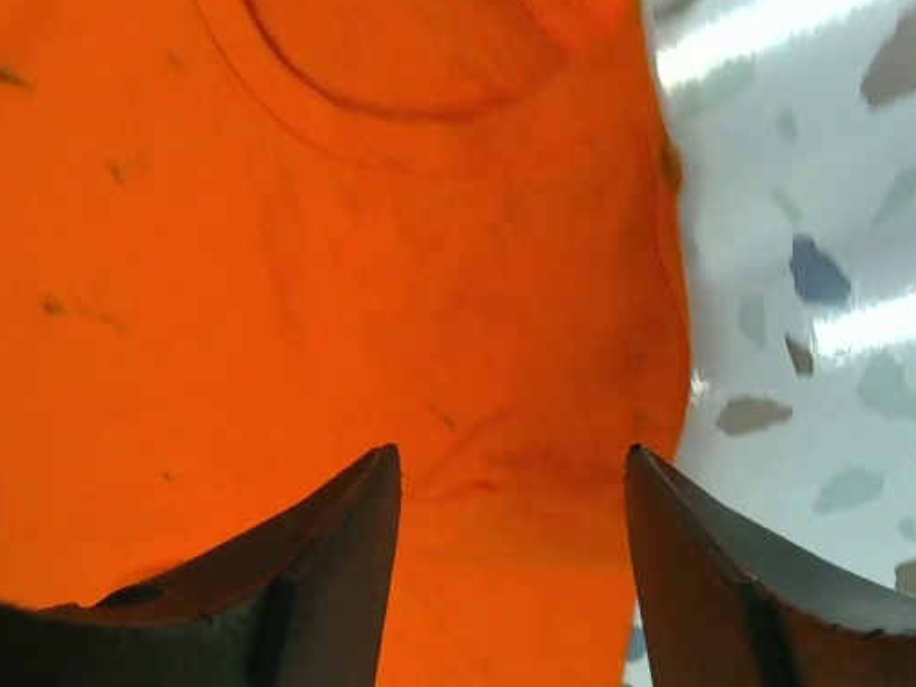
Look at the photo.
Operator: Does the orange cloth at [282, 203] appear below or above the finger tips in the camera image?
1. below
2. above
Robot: 2
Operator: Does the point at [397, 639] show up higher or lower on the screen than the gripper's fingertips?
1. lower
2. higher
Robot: 1
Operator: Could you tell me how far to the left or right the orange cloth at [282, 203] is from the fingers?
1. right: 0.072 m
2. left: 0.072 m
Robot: 2
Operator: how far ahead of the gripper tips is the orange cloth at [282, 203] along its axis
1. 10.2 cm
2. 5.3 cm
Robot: 1
